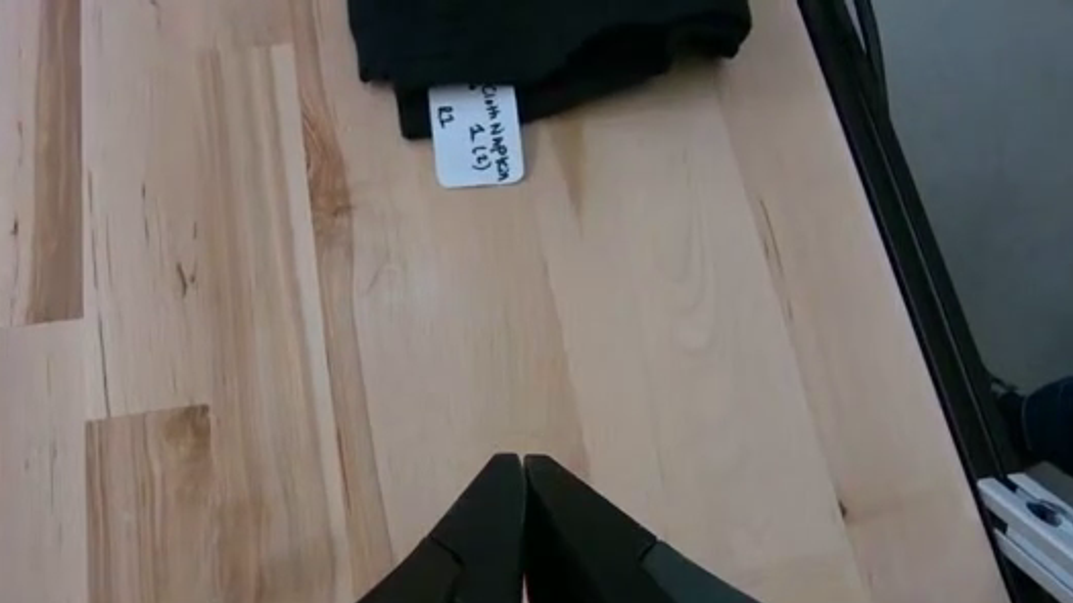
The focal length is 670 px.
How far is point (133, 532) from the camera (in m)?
0.224
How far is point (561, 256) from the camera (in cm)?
25.9
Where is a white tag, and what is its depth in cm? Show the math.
Position in the image: (475, 109)
Edges: (472, 86), (481, 185)
Apparent span = sqrt((481 - 472)**2 + (185 - 86)**2) = 99 px
Actual span ~ 4.2 cm
Depth = focal length * actual span / apparent span = 670 * 4.2 / 99 = 28.4 cm
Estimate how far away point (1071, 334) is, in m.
1.158
